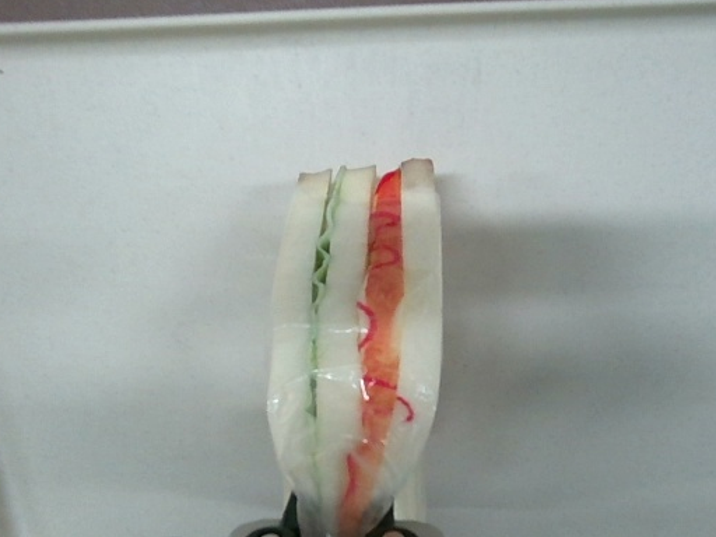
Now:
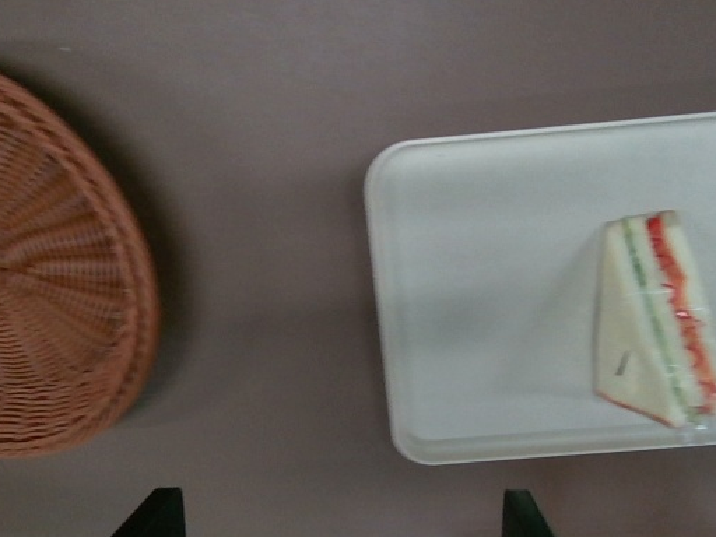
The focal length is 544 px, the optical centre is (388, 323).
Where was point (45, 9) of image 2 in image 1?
out of view
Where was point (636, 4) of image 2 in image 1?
out of view
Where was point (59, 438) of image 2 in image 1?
out of view
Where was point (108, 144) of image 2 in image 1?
out of view
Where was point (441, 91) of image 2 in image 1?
out of view
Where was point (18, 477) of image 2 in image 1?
out of view
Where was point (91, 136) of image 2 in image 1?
out of view
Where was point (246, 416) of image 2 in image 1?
out of view
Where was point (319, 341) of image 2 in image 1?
out of view
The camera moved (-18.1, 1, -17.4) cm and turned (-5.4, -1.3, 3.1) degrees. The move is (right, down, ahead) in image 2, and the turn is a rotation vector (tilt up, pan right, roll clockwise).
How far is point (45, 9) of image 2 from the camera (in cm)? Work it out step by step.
Match in image 1: out of view, so can't triangulate
Estimated depth ≈ 33.9 cm
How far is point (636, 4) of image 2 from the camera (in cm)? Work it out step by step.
Match in image 1: out of view, so can't triangulate
Estimated depth ≈ 33.2 cm
